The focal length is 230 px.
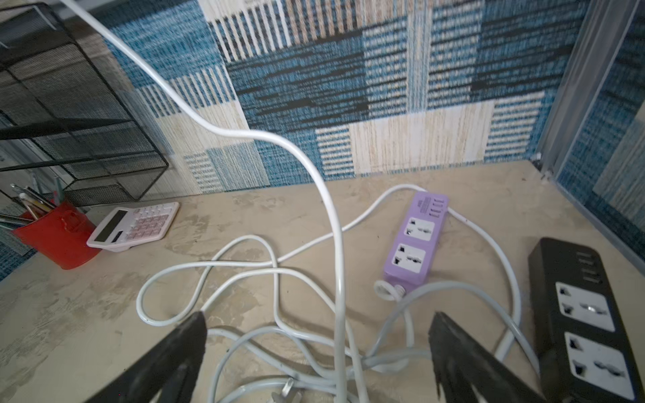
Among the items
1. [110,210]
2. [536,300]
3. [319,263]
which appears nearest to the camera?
[536,300]

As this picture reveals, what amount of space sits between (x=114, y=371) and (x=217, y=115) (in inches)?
16.83

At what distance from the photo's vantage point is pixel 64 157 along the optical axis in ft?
1.929

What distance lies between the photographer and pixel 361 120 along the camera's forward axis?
1.461 ft

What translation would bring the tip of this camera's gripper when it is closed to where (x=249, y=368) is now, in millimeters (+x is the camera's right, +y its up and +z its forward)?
(-82, -134, 170)

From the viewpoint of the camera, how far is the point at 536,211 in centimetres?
33.3

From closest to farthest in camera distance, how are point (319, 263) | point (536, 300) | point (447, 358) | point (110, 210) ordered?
point (447, 358), point (536, 300), point (319, 263), point (110, 210)

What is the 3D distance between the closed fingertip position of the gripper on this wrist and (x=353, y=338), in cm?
18.1

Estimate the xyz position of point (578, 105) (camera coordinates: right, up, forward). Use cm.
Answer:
(40.0, 13.4, 34.8)

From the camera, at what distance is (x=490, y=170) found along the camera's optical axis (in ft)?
1.359

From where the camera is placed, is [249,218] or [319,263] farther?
[249,218]

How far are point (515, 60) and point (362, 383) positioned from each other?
470 millimetres

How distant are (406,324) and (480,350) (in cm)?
16.6

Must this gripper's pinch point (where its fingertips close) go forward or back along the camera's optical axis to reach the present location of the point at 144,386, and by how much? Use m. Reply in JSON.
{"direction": "back", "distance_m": 0.032}

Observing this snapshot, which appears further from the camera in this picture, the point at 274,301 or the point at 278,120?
the point at 278,120

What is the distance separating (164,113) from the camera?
500 millimetres

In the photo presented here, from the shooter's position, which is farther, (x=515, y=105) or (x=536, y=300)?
(x=515, y=105)

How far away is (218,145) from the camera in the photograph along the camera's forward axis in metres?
0.529

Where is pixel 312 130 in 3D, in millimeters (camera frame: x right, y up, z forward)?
(-12, 134, 474)

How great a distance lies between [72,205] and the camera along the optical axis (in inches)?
18.91

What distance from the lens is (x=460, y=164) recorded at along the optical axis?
464 millimetres

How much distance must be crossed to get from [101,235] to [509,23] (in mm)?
821

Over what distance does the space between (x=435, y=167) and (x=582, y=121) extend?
21.6cm

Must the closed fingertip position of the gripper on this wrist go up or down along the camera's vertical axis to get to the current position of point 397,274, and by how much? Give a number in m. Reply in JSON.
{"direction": "down", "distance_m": 0.035}

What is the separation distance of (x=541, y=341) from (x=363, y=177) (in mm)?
338

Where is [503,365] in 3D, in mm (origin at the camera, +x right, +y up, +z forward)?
(56, -47, 68)

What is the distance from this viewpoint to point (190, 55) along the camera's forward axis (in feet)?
1.392
